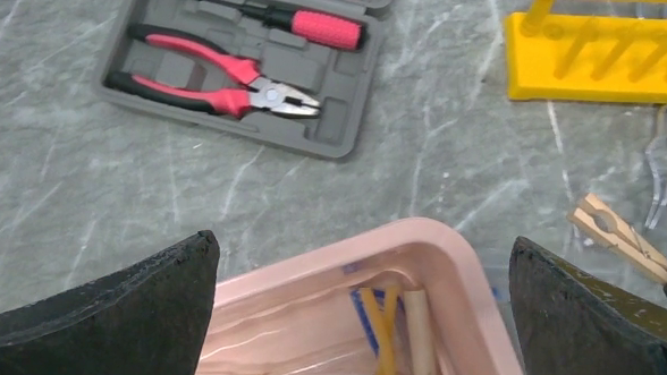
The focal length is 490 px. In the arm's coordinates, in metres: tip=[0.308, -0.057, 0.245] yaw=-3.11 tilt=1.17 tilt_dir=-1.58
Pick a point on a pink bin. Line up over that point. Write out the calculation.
Pink bin: pixel (283, 318)
Going straight down, the gripper lands at: (349, 275)
Error right in the picture ≈ -0.042 m
Error up in the picture ≈ -0.020 m
Picture right, in the arm's axes = (cos(yaw), sin(yaw)) = (cos(-3.11), sin(-3.11)) = (-1.000, -0.032)
Picture up, in the arm's axes = (-sin(yaw), cos(yaw)) = (0.032, -1.000)
Move = error right · picture right + error up · picture up = -0.042 · (-1.000, -0.032) + (-0.020) · (0.032, -1.000) = (0.041, 0.021) m
New position = tip + move = (0.308, -0.057) + (0.041, 0.021) = (0.349, -0.036) m
Length of the move = √(0.041² + 0.021²) = 0.046 m
Lined up to begin with (within 0.02 m)? 0.046 ≥ 0.02, so no
